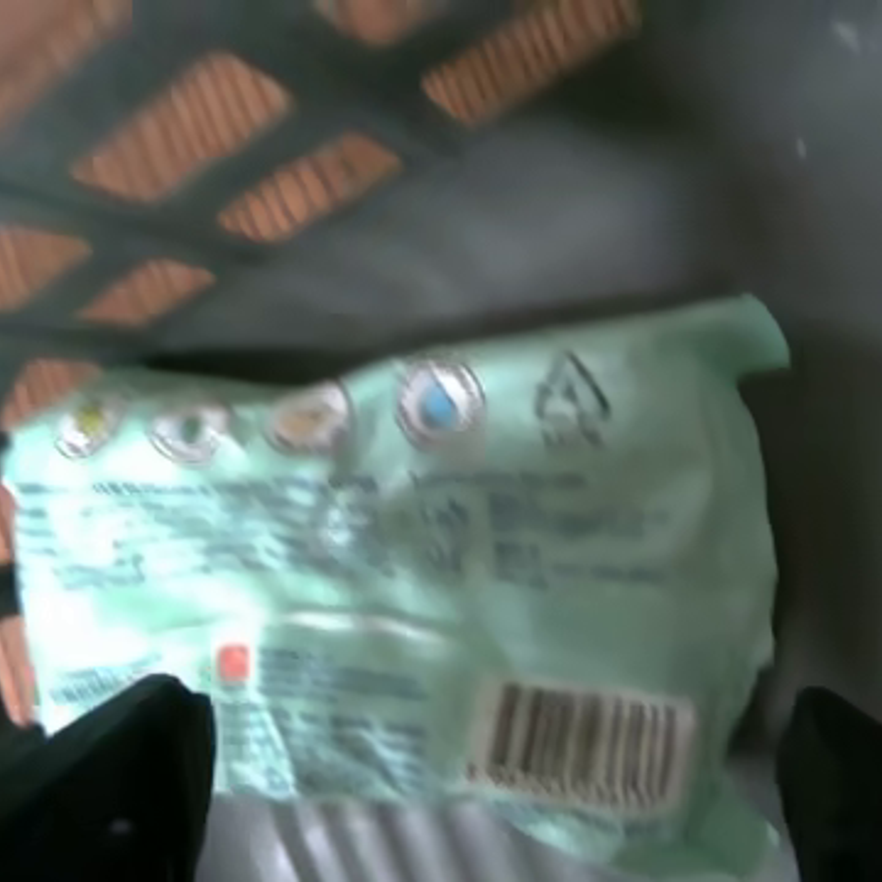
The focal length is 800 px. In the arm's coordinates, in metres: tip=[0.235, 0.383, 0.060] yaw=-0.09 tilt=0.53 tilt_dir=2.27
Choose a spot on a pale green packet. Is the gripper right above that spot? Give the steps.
Pale green packet: at (427, 552)
Spot straight below the gripper: (514, 691)
Offset right in the picture ≈ -0.013 m
Offset up in the picture ≈ 0.018 m
Picture right, in the arm's axes = (cos(yaw), sin(yaw)) = (cos(-0.09), sin(-0.09)) = (0.996, -0.090)
Picture up, in the arm's axes = (-sin(yaw), cos(yaw)) = (0.090, 0.996)
Move = offset right · picture right + offset up · picture up = -0.013 · (0.996, -0.090) + 0.018 · (0.090, 0.996) = (-0.011, 0.019) m
Goal = tip + move = (0.235, 0.383) + (-0.011, 0.019) = (0.224, 0.402) m
Length of the move = √((-0.011)² + 0.019²) = 0.022 m
Lined up (within 0.02 m)? 0.022 ≥ 0.02, so no
